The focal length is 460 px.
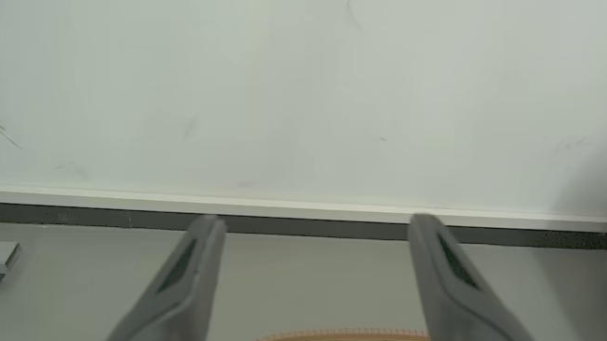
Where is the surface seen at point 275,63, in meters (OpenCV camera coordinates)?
(-0.036, -0.138, 0.602)

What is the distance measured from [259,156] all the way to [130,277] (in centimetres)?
26.2

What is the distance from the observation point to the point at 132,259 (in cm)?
69.6

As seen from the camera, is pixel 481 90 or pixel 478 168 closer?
pixel 481 90

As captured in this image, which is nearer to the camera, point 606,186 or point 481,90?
point 481,90

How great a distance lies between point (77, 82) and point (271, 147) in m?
0.274

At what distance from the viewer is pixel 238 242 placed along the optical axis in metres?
0.745

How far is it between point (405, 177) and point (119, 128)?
432mm

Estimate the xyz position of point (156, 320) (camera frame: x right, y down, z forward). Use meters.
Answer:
(-0.025, 0.026, 0.078)

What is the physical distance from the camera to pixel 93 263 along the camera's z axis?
68.0 centimetres

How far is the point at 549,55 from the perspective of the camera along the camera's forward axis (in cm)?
60.5

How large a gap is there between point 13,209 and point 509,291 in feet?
2.620

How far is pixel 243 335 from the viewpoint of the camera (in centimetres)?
60.2

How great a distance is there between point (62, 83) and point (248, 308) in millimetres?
397

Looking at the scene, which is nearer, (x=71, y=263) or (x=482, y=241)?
(x=71, y=263)

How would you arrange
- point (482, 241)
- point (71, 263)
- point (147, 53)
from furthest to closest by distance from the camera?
point (482, 241)
point (71, 263)
point (147, 53)

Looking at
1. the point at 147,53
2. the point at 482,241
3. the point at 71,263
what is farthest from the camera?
the point at 482,241

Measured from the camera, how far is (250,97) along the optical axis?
24.79 inches

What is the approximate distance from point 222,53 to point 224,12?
0.052 meters

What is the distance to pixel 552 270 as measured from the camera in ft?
2.494

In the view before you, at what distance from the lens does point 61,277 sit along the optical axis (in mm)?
657

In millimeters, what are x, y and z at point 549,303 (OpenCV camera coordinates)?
(387, 209, 702)

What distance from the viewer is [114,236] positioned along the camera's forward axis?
73.1cm
